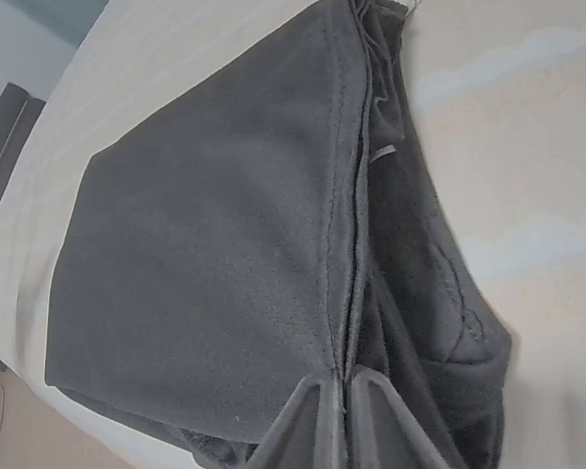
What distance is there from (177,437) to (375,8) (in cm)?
21.4

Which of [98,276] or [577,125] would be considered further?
[98,276]

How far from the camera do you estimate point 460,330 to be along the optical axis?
10.4cm

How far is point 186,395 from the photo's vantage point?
14.9 cm

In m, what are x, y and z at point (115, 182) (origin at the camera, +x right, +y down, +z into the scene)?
(-0.129, -0.035, 0.256)

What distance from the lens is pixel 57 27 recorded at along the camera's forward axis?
6.722 ft

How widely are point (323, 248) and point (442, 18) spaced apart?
0.126 meters

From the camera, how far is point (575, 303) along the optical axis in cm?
8.9

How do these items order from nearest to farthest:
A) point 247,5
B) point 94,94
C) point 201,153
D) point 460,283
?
point 460,283
point 201,153
point 247,5
point 94,94

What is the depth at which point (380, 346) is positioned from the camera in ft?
0.328

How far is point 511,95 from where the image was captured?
119 mm

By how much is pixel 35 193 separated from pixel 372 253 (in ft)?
2.028

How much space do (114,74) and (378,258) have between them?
1.683 ft

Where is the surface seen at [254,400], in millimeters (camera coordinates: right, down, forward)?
(-14, 58, 127)

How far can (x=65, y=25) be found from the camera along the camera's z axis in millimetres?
2027

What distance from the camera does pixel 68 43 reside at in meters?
2.131

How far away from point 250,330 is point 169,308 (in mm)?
54

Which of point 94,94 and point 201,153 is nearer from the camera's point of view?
point 201,153

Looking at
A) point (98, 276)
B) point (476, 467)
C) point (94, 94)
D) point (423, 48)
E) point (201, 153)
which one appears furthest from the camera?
point (94, 94)

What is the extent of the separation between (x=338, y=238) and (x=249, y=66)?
11.4 cm

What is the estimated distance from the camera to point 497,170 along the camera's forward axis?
0.381 feet

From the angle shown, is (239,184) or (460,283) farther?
(239,184)

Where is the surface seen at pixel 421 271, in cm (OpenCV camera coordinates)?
(4.2, 1.3, 11.9)
